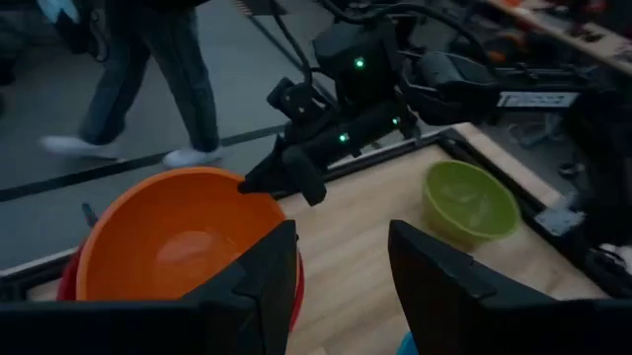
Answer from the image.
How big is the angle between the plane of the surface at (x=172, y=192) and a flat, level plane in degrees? 77
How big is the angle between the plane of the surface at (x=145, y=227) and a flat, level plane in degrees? 68
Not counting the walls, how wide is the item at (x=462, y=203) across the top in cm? 16.8
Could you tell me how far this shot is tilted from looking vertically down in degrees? 45
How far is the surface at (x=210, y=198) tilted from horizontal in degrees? 72
